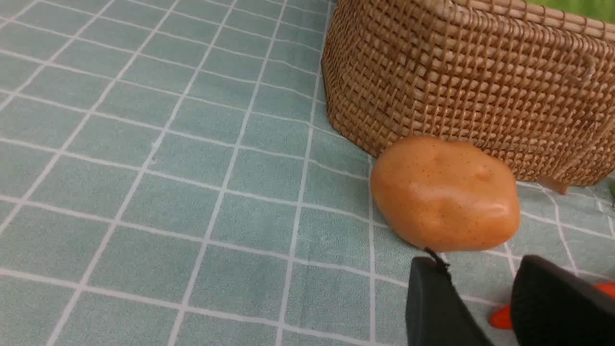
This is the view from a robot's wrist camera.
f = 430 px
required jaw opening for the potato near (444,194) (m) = 0.080
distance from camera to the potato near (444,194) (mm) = 232
